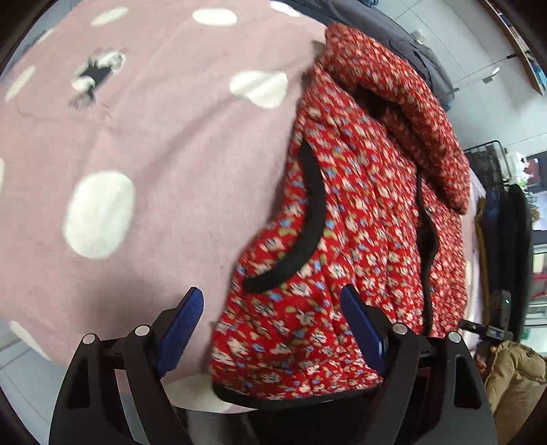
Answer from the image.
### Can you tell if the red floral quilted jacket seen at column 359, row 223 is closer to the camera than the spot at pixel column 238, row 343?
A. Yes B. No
B.

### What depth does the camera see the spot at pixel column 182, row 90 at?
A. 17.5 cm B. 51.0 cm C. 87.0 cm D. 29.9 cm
A.

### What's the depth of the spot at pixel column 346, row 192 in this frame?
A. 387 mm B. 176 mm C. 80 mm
B.

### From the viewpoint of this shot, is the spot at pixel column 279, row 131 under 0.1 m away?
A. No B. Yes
A.

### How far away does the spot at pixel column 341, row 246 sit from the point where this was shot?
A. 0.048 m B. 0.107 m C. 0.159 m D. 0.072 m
C.

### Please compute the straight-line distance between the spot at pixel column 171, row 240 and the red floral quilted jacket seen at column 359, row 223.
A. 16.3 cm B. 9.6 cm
A.

